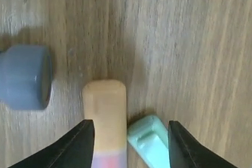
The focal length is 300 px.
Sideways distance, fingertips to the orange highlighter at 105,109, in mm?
left: 15 millimetres
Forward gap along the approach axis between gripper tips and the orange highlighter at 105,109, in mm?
16 millimetres
